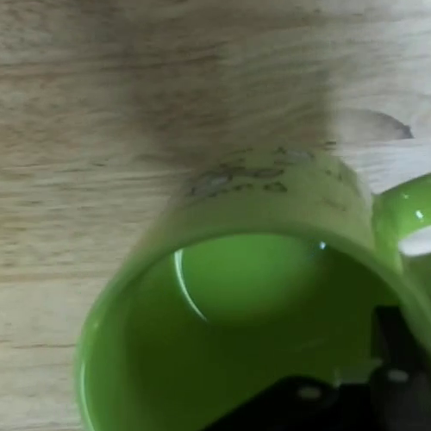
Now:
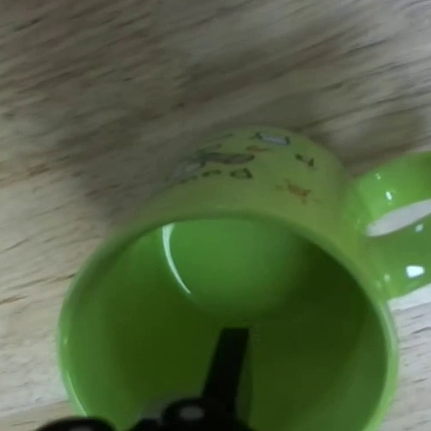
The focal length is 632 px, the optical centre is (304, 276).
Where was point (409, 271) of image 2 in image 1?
moved
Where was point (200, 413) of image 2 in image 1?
on the gripper
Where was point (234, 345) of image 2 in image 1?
on the gripper
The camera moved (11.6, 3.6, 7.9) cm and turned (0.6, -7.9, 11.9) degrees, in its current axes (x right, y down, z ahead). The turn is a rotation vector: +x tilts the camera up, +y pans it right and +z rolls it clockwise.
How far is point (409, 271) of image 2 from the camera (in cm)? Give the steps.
Same point in image 1: it moved, so can't triangulate
Depth: about 16.8 cm
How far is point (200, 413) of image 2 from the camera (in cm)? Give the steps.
Same point in image 1: it moves with the camera, so can't triangulate
Depth: about 11.5 cm
